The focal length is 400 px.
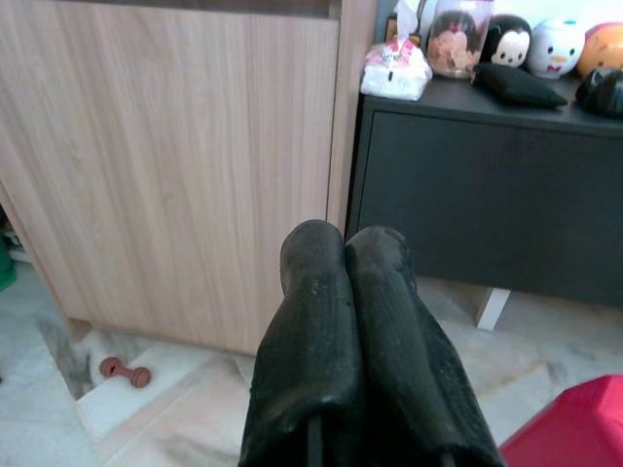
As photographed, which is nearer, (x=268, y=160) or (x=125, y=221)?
(x=268, y=160)

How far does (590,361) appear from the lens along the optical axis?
875mm

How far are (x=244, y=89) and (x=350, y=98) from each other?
12.7 centimetres

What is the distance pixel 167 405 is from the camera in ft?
2.483

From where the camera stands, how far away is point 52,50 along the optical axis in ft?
1.534

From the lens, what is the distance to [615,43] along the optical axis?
2.499ft

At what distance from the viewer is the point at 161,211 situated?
59.0 centimetres

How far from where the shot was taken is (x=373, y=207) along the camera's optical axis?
2.320ft

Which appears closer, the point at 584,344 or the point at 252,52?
the point at 252,52

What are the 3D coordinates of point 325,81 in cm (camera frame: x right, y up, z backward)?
(1.4, 16.7, -43.1)

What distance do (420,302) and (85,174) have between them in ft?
2.054

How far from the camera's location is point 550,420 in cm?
37.6

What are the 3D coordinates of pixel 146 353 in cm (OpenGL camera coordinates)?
(-36.0, -26.3, -84.1)

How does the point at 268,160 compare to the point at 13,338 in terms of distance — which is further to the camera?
the point at 13,338

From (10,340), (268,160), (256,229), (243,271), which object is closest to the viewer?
(268,160)

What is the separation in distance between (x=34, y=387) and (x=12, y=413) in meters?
0.051

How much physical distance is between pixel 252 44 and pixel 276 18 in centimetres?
3.8

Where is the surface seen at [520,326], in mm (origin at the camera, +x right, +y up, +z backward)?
(501, -229, -939)

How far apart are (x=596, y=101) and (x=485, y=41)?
28.5 centimetres

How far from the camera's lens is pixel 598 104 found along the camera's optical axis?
0.611 metres

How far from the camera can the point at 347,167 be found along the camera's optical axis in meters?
0.570

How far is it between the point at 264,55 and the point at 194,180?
20.3cm

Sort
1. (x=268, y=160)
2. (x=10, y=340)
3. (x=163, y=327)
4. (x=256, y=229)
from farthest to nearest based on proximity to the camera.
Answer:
(x=10, y=340), (x=163, y=327), (x=256, y=229), (x=268, y=160)
